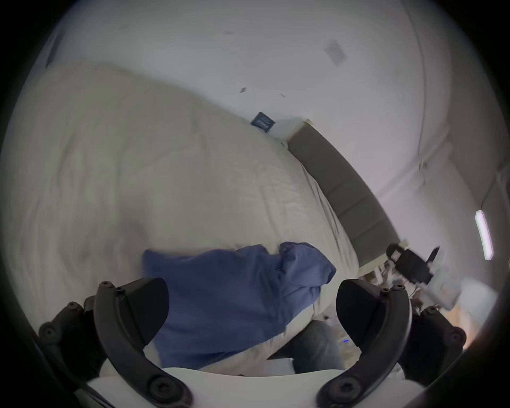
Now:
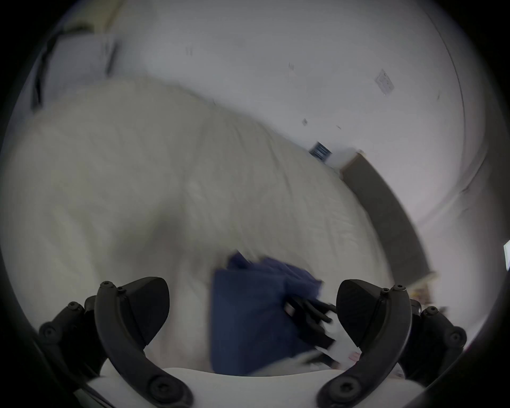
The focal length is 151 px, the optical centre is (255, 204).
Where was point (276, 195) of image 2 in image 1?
[185, 157]
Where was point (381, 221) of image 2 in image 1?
[334, 190]
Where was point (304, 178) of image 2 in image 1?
[234, 143]
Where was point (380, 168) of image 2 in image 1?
[330, 139]
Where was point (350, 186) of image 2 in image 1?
[297, 157]
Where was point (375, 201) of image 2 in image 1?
[326, 170]
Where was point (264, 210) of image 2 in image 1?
[161, 174]
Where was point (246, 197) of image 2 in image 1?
[137, 161]
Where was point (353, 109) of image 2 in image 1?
[299, 77]
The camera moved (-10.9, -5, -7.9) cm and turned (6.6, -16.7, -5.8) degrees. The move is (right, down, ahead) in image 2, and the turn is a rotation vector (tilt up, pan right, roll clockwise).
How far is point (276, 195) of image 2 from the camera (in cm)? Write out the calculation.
In image 1: (185, 157)
Lens distortion: too large to triangulate
Depth by eye ≈ 42.1 cm
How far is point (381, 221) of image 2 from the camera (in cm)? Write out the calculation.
In image 1: (334, 190)
Lens distortion: too large to triangulate
Depth by eye ≈ 77.1 cm
